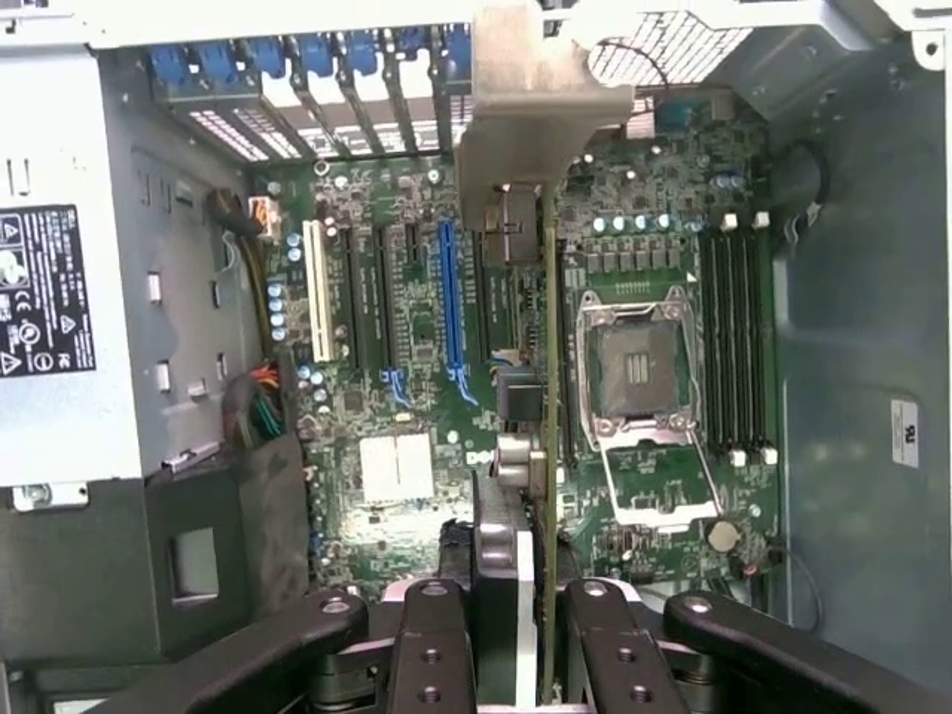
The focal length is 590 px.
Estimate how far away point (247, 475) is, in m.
0.271
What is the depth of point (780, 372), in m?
0.373
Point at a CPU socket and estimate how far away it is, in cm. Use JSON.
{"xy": [637, 372], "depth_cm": 37.4}
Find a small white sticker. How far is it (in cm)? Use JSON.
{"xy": [905, 432], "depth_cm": 26.6}
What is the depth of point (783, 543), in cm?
38.2
